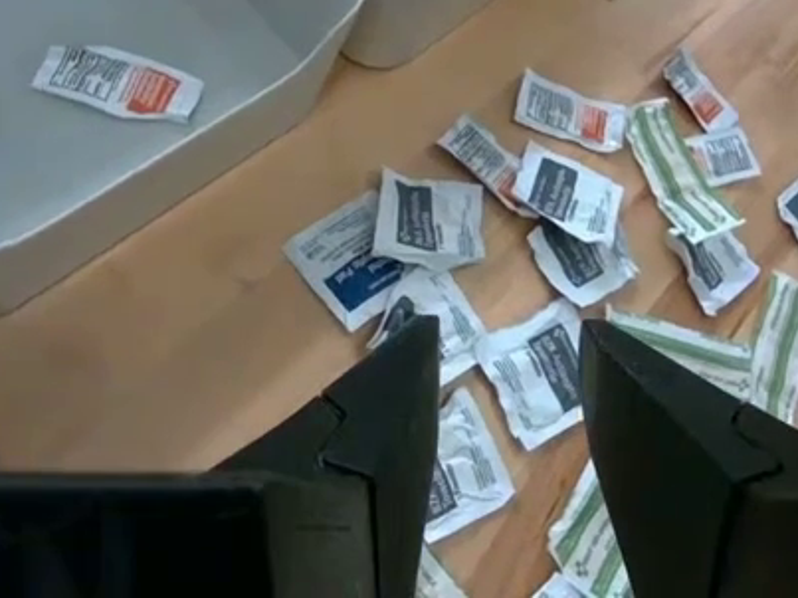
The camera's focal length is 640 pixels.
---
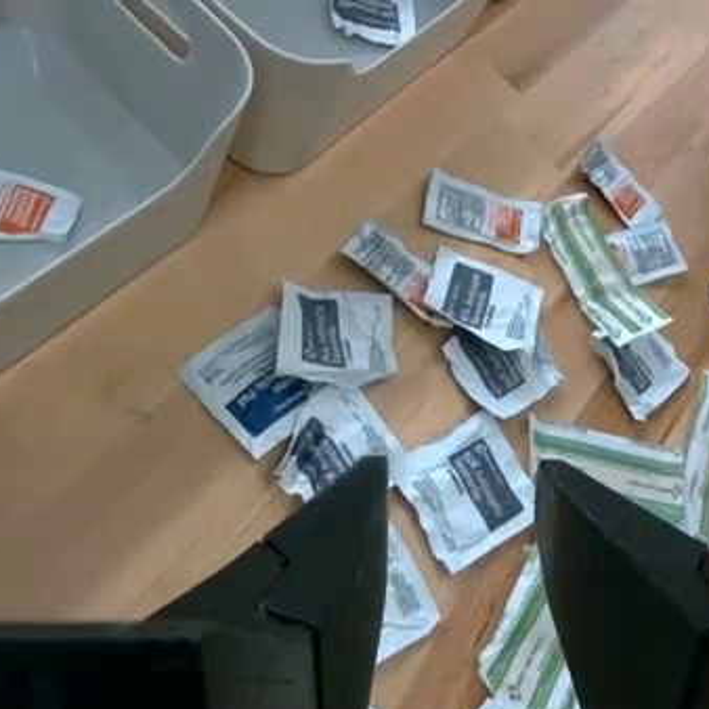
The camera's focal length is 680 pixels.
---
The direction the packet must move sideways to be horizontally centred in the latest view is left.
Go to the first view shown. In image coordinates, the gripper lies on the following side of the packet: right.
